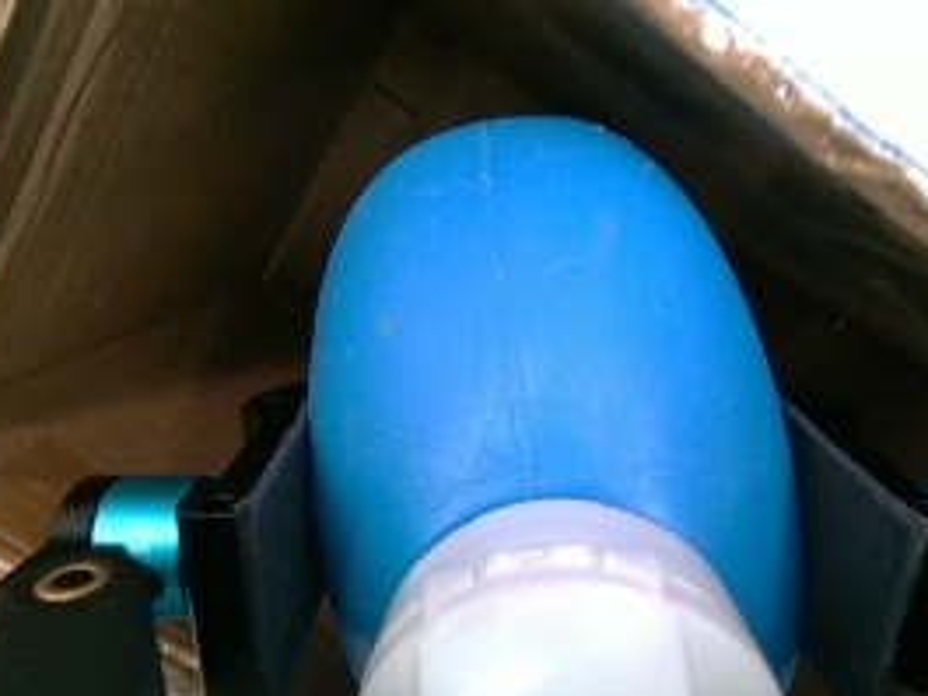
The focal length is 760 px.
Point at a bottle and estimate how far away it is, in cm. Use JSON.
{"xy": [551, 463], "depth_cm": 7.9}
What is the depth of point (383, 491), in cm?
8.4
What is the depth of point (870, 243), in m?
0.09
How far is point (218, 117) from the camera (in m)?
0.14
